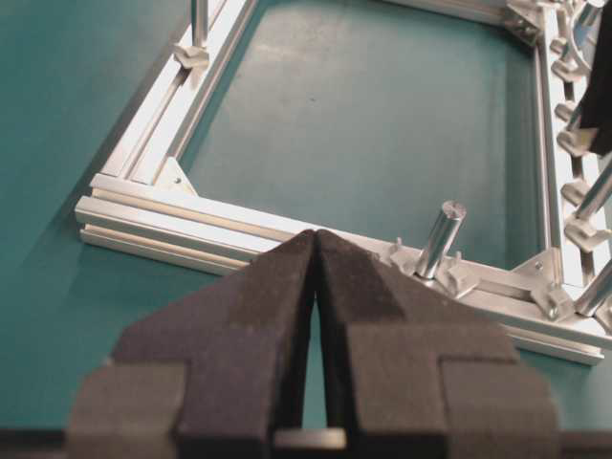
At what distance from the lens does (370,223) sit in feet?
1.275

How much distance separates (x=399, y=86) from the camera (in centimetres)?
48.3

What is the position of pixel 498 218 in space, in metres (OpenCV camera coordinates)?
(0.135, -0.005, 0.404)

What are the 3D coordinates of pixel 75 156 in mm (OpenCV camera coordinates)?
(-144, -45, 398)

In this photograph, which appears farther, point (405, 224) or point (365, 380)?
point (405, 224)

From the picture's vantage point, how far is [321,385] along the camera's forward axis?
1.016 ft

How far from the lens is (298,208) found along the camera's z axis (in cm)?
38.9

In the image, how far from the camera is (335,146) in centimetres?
43.1

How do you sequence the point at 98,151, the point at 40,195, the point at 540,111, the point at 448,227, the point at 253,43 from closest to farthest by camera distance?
the point at 448,227, the point at 40,195, the point at 98,151, the point at 540,111, the point at 253,43

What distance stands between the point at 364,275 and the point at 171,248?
25.4 centimetres

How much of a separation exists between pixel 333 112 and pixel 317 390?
224mm

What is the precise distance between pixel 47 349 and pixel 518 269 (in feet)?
0.859

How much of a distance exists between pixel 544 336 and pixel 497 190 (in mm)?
121

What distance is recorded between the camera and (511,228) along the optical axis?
400 millimetres

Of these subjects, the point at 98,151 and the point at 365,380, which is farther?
the point at 98,151

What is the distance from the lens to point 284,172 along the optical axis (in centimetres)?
40.9

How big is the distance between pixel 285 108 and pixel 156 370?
0.393 meters

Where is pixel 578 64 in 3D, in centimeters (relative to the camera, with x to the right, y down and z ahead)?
(21.9, -12.5, 47.0)

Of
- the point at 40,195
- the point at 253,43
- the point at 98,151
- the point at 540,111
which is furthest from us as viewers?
the point at 253,43

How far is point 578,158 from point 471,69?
0.135m

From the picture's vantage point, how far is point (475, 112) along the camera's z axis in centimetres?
47.3

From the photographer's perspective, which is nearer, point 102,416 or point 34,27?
point 102,416

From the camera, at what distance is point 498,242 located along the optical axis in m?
0.391
